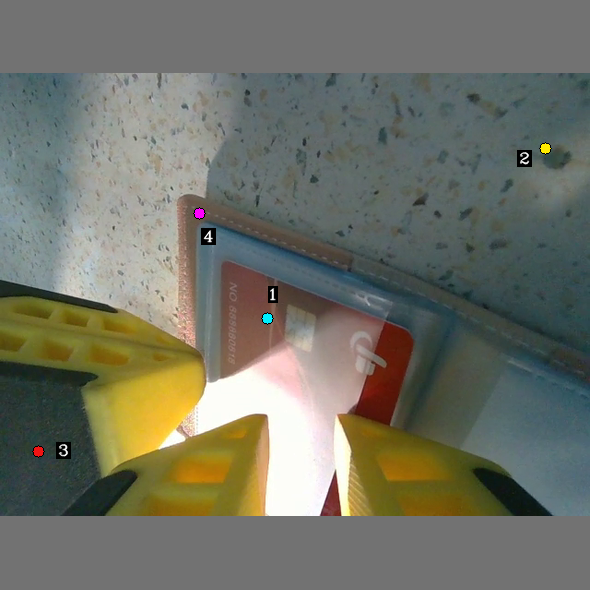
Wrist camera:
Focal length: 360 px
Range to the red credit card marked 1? roughly 10.7 cm
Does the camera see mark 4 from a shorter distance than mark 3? no
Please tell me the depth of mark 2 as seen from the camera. roughly 5.9 cm
